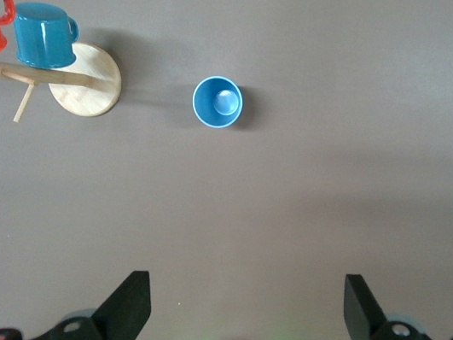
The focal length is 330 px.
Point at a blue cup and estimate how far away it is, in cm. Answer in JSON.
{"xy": [47, 33], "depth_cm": 44.7}
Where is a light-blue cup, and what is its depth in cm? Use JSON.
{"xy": [217, 100], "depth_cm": 61.3}
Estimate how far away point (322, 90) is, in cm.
61.2
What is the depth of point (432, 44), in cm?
59.5
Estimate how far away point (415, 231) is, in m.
0.67
